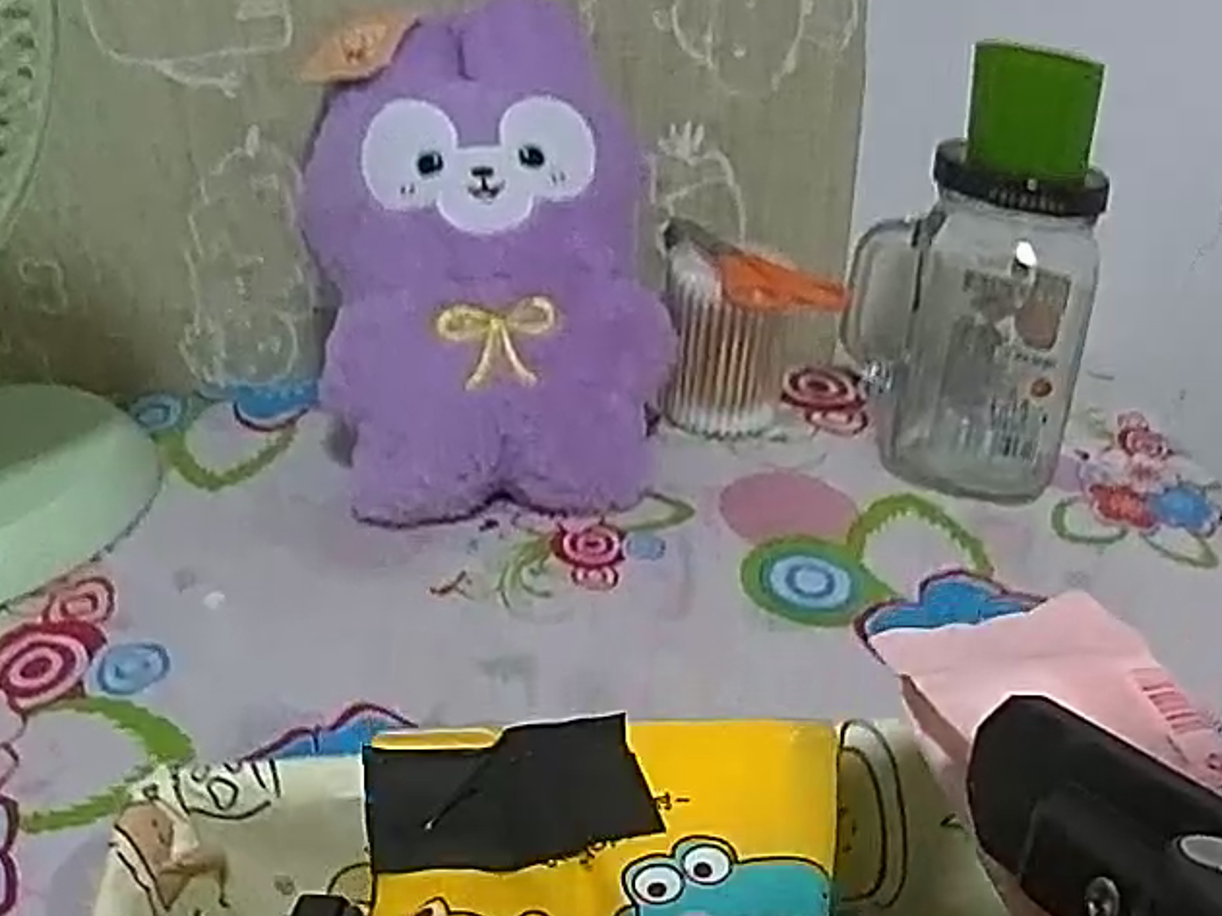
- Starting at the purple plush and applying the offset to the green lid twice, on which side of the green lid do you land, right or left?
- right
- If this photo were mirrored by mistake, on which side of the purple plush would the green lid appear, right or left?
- left
